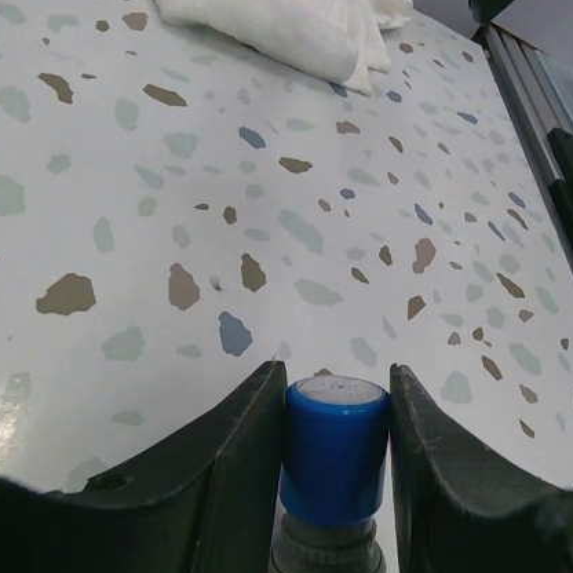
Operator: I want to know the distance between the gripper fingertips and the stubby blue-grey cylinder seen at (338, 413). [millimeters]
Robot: about 23 millimeters
